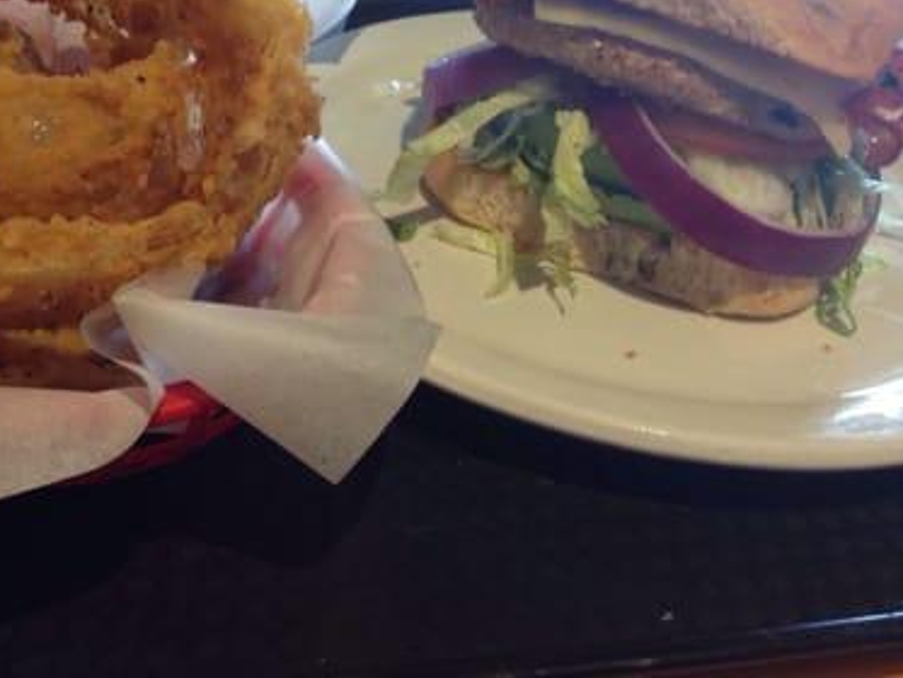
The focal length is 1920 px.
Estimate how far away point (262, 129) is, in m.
0.367
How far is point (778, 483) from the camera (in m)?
0.413
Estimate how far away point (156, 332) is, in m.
0.352
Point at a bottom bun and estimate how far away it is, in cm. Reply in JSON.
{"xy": [618, 250], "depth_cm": 48.0}
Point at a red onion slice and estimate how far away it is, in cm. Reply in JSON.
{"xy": [712, 207], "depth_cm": 46.7}
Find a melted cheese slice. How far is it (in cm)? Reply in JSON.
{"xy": [717, 59], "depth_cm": 46.7}
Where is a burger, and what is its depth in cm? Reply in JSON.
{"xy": [674, 85], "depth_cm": 47.0}
